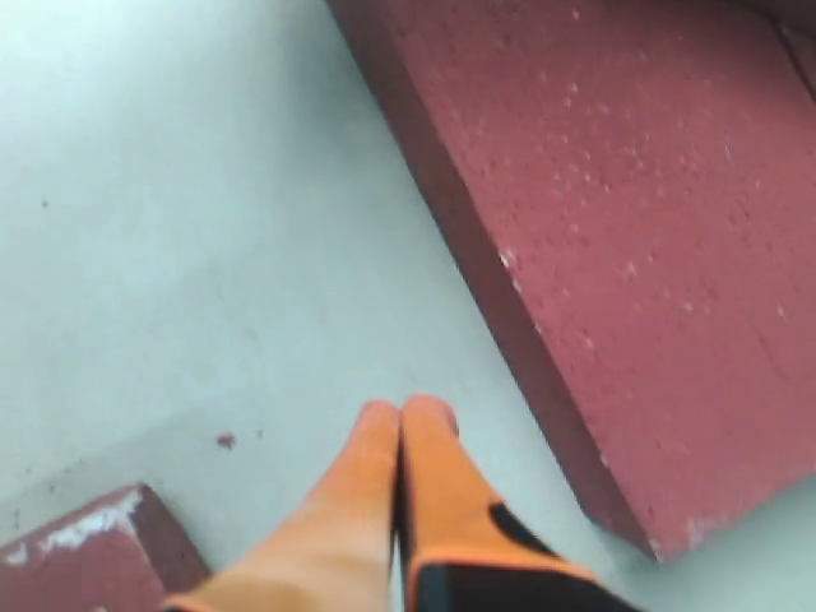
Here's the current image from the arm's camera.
Gripper-frame vertical error to the brick located at (x=610, y=153) (mm)? Roughly is fine.
41 millimetres up
Looking down from my wrist, is the brick located at (x=610, y=153) off to my left? (Y/N)
N
Distance from the jaw tips to the brick located at (x=610, y=153) along the approach axis (mm)? Roughly is fine.
90 millimetres
